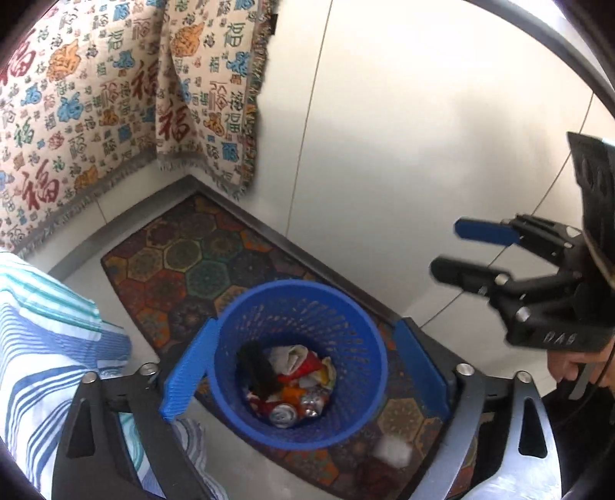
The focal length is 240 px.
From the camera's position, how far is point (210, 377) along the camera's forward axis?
10.12 inches

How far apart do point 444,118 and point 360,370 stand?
0.43 m

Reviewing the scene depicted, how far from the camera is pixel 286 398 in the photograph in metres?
0.40

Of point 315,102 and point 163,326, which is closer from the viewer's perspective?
point 315,102

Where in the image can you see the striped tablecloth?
(46, 339)

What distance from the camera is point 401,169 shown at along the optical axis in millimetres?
347

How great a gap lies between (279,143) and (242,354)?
0.44 m

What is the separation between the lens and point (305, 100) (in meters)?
0.37

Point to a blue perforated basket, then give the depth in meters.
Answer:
[308, 287], 0.385 meters

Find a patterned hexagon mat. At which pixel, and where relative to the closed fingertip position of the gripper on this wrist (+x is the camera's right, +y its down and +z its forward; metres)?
[185,262], offset (-0.361, -0.011, 0.519)

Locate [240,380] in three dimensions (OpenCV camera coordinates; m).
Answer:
(-0.131, 0.254, 0.419)

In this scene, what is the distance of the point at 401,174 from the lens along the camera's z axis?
1.157ft

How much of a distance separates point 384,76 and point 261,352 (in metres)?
0.55

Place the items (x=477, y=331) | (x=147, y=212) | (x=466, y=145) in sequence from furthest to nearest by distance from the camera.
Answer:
(x=147, y=212) > (x=477, y=331) > (x=466, y=145)

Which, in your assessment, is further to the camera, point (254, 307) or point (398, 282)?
point (398, 282)

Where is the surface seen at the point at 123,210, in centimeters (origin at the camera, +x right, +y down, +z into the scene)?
(-58.6, -14.0, 59.4)

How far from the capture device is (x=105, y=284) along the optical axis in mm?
534

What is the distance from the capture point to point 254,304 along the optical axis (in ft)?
1.21

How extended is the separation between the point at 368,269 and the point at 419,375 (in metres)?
0.46

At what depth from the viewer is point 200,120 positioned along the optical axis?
1.487ft

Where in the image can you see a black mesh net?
[256,369]
